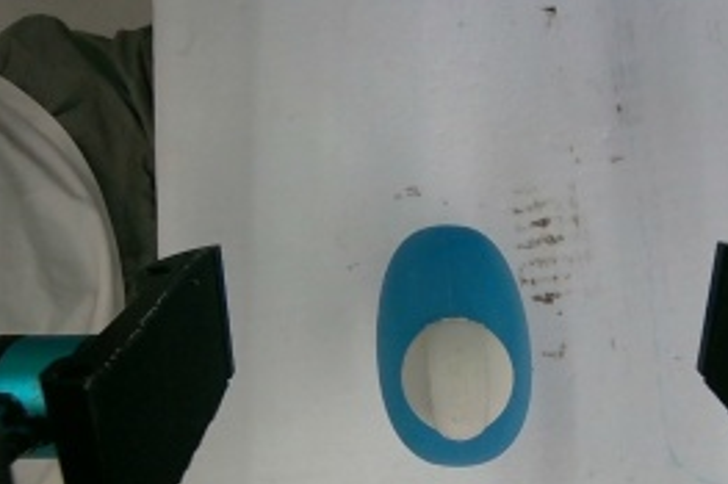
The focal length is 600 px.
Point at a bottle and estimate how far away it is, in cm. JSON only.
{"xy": [452, 336], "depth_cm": 17.1}
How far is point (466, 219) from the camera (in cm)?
36.8
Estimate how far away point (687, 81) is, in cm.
37.0
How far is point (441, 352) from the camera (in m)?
0.169
